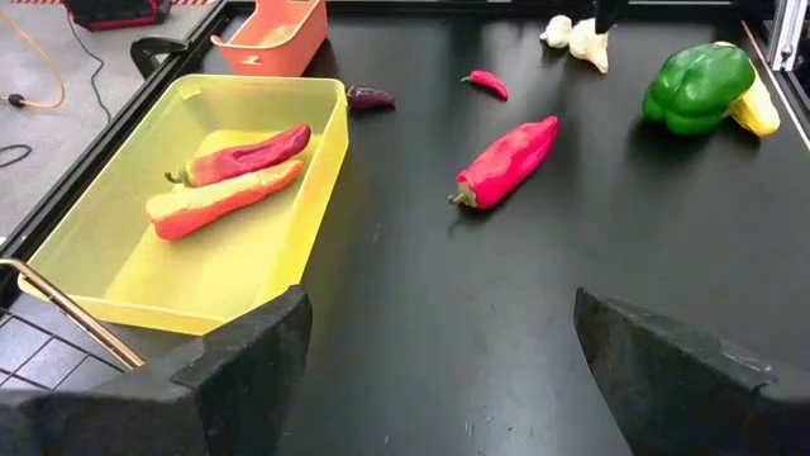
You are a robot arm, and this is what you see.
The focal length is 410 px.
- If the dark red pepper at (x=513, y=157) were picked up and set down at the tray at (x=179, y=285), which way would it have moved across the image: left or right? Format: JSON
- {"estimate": "left"}
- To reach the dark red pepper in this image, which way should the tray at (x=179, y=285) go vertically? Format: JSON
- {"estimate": "up"}
